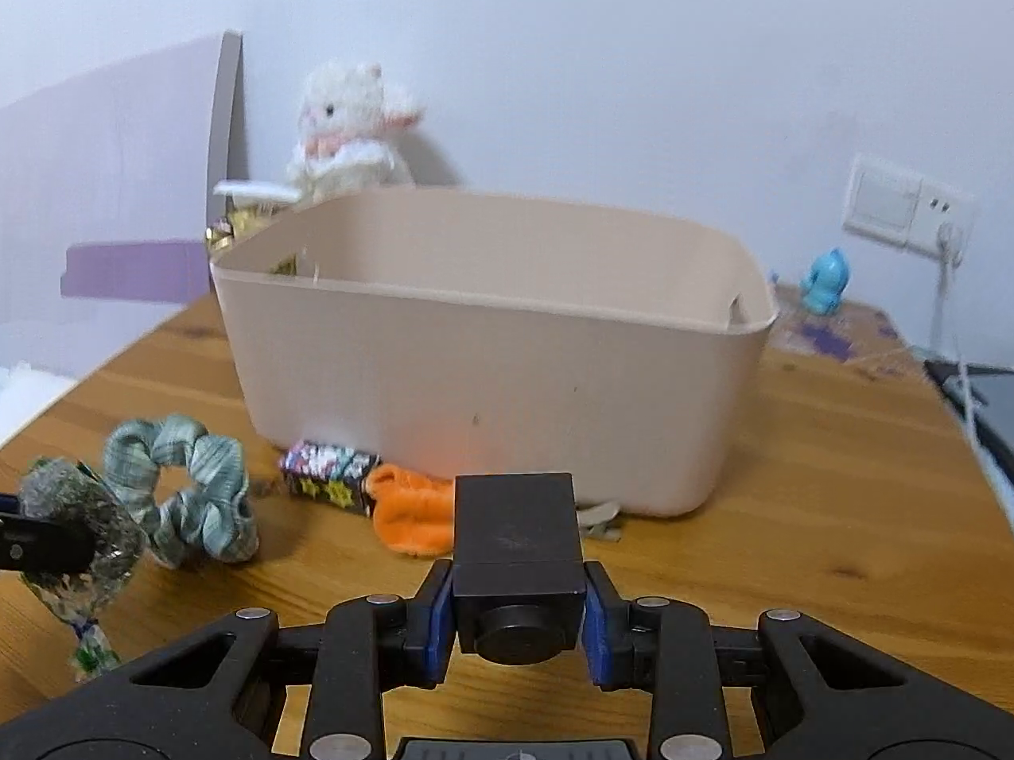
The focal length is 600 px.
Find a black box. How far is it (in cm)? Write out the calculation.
Pixel: (516, 542)
Edge pixels: (453, 571), (584, 568)
Span in the image = √((584 − 453)² + (571 − 568)²) = 131 px
Physical span ≈ 2.9 cm
Distance = focal length × physical span ÷ span in the image = 600 × 2.9 ÷ 131 = 13.3 cm
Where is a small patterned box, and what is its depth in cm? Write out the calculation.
Pixel: (329, 478)
Edge pixels: (321, 500), (336, 446)
Span in the image = √((336 − 321)² + (500 − 446)²) = 56 px
Physical span ≈ 3.0 cm
Distance = focal length × physical span ÷ span in the image = 600 × 3.0 ÷ 56 = 32.1 cm
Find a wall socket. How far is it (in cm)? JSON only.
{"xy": [906, 208], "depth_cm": 56.0}
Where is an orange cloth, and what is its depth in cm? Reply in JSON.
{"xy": [413, 510], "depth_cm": 28.5}
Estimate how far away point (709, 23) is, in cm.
51.1
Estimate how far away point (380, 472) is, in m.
0.295
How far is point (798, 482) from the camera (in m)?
0.349
